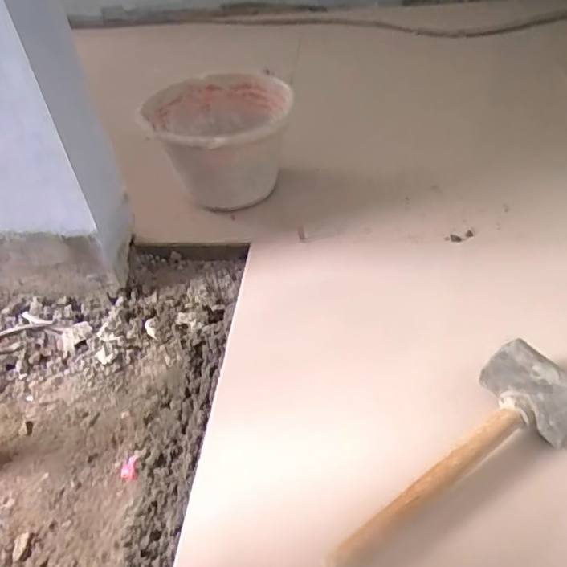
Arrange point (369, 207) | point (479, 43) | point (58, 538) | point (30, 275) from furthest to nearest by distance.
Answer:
point (479, 43) → point (369, 207) → point (30, 275) → point (58, 538)

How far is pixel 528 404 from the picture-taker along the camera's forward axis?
53.9 cm

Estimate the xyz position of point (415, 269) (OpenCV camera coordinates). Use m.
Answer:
(0.184, -0.020, 0.753)

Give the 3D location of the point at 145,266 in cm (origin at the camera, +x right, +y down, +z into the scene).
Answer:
(-21.3, -2.7, 83.8)

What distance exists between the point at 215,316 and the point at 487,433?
0.391 meters

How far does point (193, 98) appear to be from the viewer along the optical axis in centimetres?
92.2

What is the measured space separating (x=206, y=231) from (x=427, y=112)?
91.2cm

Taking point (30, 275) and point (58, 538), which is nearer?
point (58, 538)

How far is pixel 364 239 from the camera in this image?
814 millimetres

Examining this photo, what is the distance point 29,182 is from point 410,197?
1.870 feet

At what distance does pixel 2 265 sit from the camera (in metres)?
0.773

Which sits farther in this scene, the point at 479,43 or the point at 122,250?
the point at 479,43

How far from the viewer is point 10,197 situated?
0.686m

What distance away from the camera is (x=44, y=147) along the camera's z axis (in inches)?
24.34

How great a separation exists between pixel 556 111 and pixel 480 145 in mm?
209

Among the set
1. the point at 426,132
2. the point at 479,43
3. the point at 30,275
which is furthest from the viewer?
the point at 426,132

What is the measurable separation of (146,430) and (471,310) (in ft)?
1.417

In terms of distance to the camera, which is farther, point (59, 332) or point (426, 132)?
point (426, 132)

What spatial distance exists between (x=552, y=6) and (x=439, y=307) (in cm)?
106.8

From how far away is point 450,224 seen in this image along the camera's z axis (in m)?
0.826

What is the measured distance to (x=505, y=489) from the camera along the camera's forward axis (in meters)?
0.526

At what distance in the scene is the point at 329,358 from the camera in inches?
26.15

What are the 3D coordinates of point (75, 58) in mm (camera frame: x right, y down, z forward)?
(-312, -337, 809)
